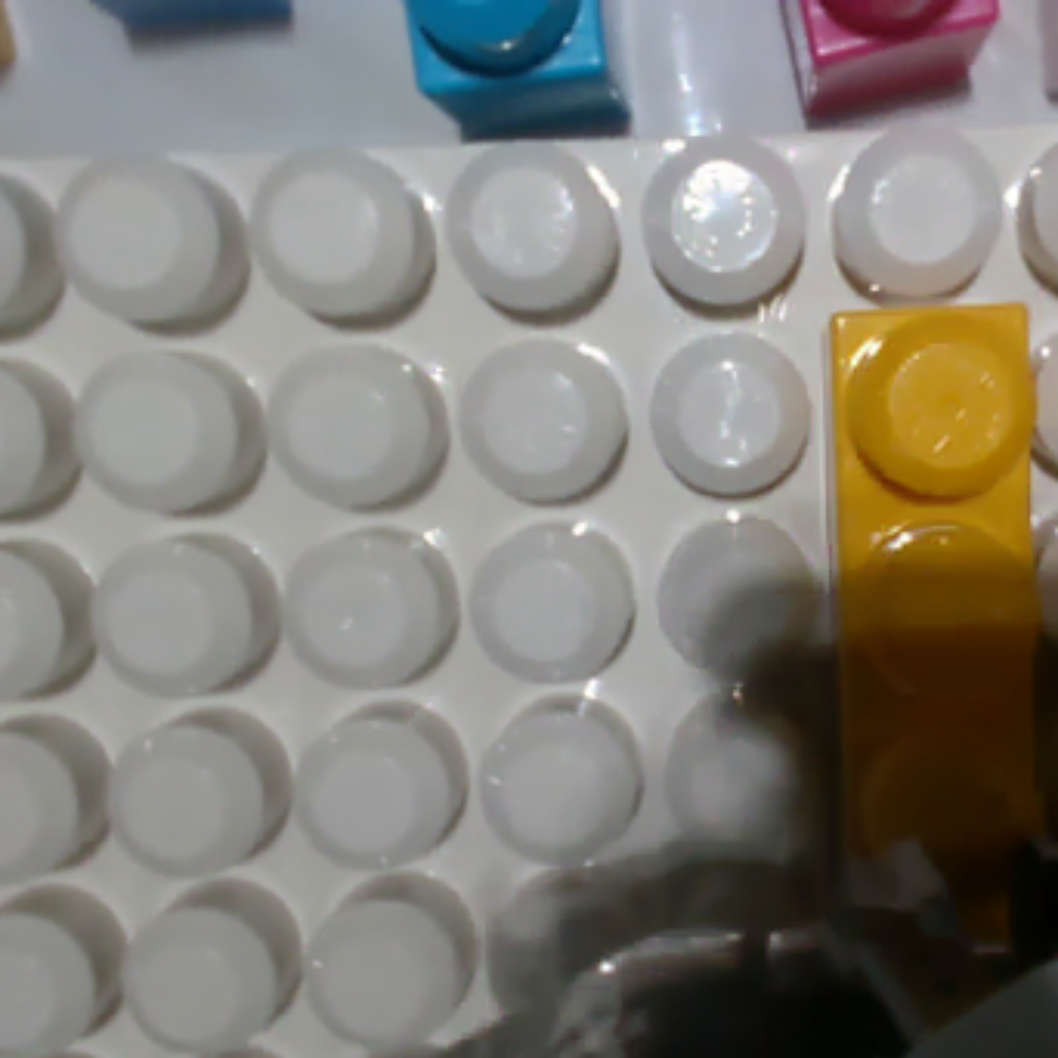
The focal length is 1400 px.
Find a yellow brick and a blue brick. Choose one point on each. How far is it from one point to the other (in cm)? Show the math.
Yellow brick: at (932, 366), depth ≈ 21.6 cm
Blue brick: at (511, 66), depth ≈ 22.2 cm
Gap in the image plane ≈ 8.2 cm
Depth gap = 22.2 - 21.6 = 0.6 cm
Total distance = sqrt(gap in the image plane^2 + depth gap^2) = sqrt(8.2^2 + 0.6^2) = 8.2 cm
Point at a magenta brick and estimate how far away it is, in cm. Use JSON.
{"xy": [883, 72], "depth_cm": 24.1}
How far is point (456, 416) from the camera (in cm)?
24.4
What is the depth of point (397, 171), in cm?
23.9
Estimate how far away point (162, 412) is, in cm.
23.1
